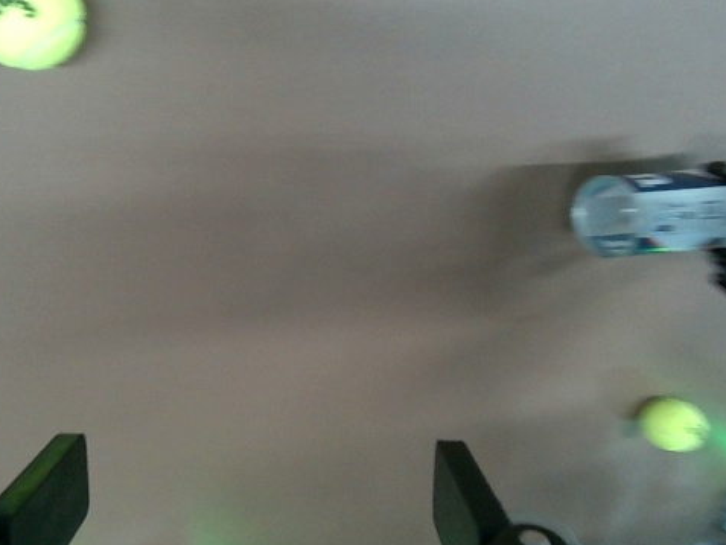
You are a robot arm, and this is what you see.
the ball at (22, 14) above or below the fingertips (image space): above
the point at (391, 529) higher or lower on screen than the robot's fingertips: lower
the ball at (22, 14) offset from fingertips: 5.9 inches to the left, 7.2 inches up, 7.4 inches forward
